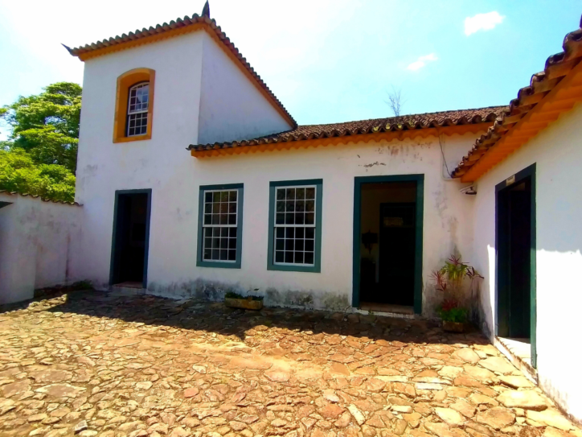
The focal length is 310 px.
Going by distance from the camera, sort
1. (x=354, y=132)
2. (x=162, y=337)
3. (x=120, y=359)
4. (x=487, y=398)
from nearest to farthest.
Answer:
(x=487, y=398) → (x=120, y=359) → (x=162, y=337) → (x=354, y=132)

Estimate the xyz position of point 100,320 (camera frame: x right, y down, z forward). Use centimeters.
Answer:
(-342, 184, 573)

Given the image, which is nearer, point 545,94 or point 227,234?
point 545,94

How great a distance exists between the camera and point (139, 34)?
817cm

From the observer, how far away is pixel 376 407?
2867mm

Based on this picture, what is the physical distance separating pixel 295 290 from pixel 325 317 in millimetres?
935

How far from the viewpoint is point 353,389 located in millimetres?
3194

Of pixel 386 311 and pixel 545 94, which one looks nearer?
pixel 545 94

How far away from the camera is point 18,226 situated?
709cm

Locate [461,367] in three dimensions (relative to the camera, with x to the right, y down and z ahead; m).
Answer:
(2.00, 1.74, 3.64)

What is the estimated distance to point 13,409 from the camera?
2.90m

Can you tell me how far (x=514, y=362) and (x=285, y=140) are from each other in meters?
5.07

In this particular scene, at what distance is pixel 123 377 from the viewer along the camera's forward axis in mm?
3495

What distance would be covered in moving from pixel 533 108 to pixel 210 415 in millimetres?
3892

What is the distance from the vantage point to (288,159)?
6686 mm

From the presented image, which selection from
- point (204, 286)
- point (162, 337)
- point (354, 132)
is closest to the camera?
point (162, 337)

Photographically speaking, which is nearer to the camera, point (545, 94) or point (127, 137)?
point (545, 94)

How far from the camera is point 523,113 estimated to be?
2813 mm

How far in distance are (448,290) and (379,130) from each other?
3110mm

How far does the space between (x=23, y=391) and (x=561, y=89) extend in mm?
5472

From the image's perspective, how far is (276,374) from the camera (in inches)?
140

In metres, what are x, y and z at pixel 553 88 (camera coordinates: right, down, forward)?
(2.00, -0.99, 2.35)

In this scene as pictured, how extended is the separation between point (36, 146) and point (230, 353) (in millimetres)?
22215
